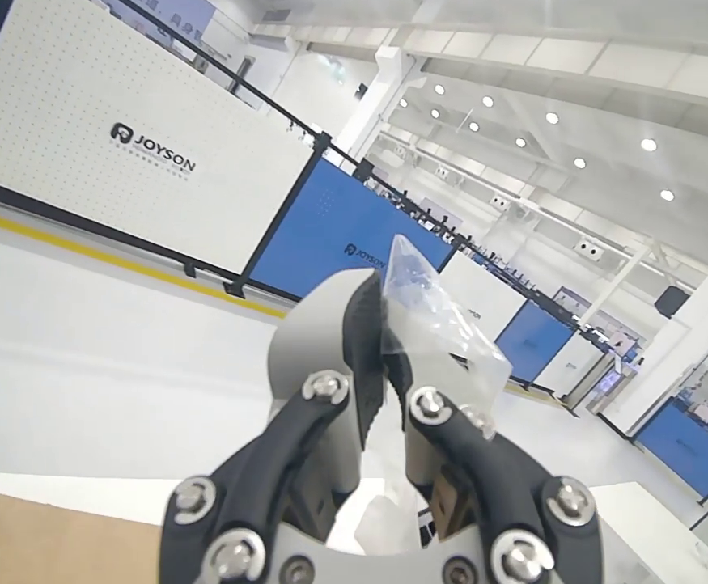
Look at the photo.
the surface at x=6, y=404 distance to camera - 111.4 cm
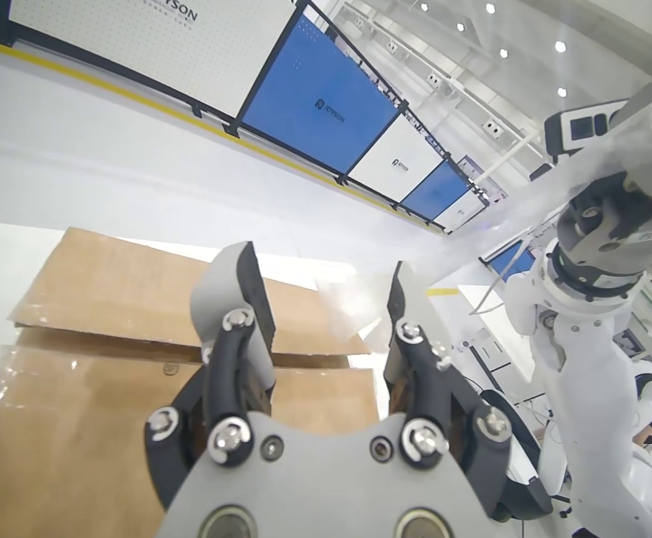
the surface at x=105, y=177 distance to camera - 115.9 cm
